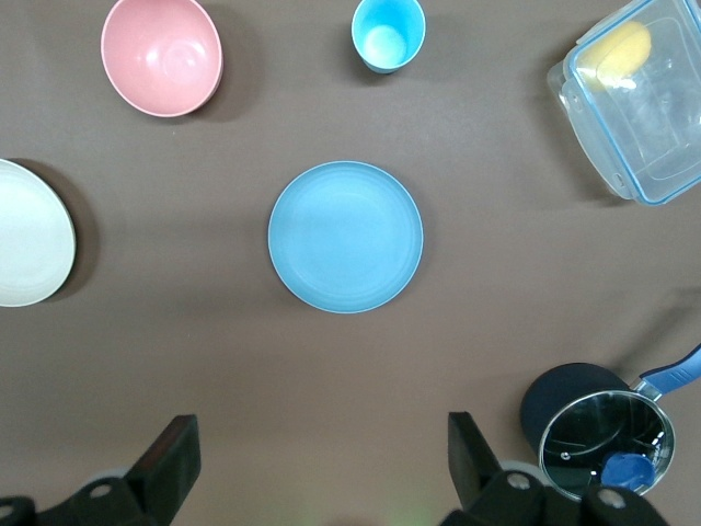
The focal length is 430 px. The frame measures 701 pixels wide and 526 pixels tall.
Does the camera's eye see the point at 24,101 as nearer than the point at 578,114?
No

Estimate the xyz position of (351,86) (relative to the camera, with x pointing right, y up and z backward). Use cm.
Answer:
(-0.3, 22.2, -52.5)

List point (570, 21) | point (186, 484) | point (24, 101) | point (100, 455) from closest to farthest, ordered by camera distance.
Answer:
1. point (186, 484)
2. point (570, 21)
3. point (24, 101)
4. point (100, 455)

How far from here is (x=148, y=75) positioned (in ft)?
1.697

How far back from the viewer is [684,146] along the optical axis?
0.481m

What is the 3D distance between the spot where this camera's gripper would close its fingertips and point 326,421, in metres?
0.498

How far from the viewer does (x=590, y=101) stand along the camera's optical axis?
1.459 feet

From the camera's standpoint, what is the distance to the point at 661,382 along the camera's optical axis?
535mm

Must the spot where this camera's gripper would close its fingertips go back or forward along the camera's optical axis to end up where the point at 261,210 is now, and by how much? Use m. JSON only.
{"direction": "forward", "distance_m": 0.400}

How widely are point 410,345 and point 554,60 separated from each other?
40.8cm

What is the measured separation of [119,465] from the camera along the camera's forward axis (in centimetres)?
65.7

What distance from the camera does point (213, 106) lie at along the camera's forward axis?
53.5cm

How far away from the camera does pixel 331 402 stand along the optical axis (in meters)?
0.623

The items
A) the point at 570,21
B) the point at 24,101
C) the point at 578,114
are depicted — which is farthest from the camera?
the point at 24,101

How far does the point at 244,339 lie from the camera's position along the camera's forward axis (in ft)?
1.983

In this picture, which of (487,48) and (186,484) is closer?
(186,484)

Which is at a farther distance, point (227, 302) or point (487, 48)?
point (227, 302)

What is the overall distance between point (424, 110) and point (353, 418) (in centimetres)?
44.1

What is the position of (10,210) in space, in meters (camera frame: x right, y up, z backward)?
(-0.447, 0.070, -0.547)

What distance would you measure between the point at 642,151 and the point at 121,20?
0.618m

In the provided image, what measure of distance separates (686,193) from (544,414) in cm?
34.0

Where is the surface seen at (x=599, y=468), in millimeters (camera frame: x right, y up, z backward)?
(324, -268, -551)

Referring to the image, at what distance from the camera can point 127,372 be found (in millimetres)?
620

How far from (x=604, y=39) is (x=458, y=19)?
0.532ft

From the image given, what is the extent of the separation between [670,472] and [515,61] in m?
0.639

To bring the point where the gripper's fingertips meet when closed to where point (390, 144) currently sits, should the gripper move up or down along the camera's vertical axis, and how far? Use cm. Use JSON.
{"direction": "up", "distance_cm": 21.3}

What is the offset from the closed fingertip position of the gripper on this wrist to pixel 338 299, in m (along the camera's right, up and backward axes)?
(-0.009, 0.012, -0.418)
